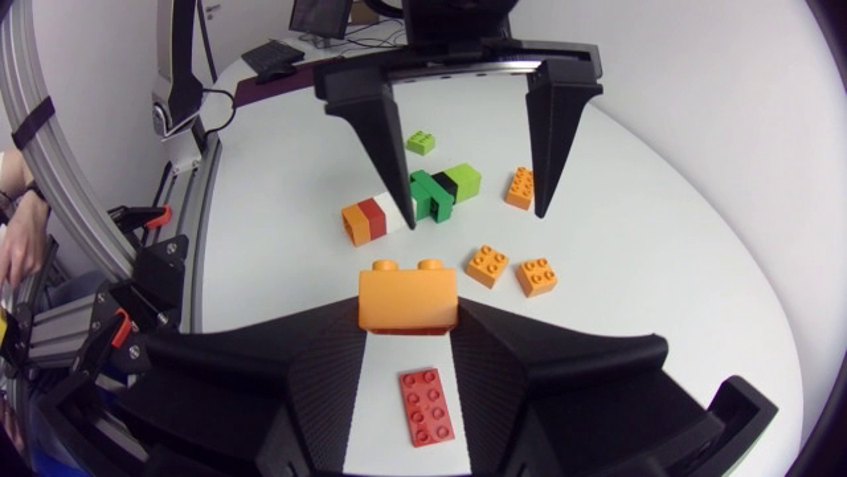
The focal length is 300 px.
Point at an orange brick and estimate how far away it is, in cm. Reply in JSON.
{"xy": [408, 297], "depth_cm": 9.9}
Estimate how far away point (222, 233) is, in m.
0.330
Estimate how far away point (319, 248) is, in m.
0.320
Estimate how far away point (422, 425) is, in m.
0.190
